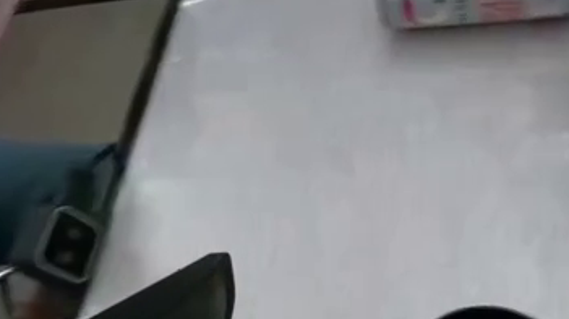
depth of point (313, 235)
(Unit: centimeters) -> 35.6 cm
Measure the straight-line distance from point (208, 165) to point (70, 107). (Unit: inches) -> 56.6 in
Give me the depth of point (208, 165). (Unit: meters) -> 0.418 m
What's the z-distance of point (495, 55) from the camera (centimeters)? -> 38.2 cm
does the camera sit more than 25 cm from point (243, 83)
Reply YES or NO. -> YES
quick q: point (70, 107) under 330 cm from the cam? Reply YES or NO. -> YES
